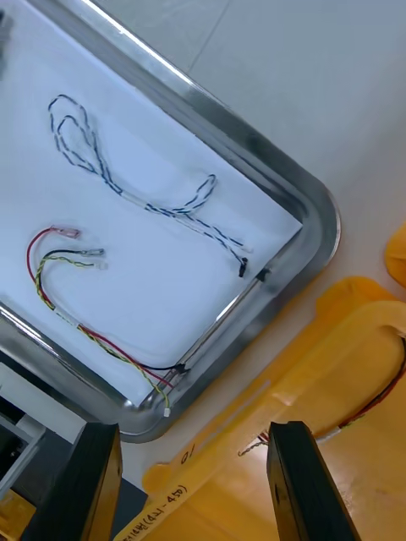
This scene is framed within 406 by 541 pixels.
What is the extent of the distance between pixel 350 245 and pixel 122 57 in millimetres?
191

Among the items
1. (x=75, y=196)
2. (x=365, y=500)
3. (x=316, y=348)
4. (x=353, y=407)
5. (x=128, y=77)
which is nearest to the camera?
(x=316, y=348)

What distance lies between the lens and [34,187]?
0.829 feet

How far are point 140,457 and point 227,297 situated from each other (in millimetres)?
194

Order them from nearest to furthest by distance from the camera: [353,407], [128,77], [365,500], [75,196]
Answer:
[128,77] < [75,196] < [353,407] < [365,500]

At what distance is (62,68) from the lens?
0.22 metres

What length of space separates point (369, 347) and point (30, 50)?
1.060 feet

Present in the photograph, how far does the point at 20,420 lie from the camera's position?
1.897 feet

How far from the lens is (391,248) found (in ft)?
0.75

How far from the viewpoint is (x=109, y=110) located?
8.96 inches

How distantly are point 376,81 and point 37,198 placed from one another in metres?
0.25

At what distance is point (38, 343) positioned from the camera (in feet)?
0.95

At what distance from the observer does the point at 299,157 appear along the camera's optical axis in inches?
8.79

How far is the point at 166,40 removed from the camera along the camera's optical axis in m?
0.21

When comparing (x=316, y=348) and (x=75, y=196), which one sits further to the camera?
(x=75, y=196)

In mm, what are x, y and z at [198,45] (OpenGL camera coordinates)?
(2, 144, -211)

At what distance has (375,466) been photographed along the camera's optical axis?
0.29m

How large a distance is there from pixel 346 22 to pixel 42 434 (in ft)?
2.24

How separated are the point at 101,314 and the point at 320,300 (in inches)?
6.84

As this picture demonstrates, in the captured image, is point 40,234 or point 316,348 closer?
point 316,348

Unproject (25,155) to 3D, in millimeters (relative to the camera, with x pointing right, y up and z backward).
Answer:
(-126, 86, -246)

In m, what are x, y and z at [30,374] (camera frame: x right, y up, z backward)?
(-0.137, -0.086, -0.274)
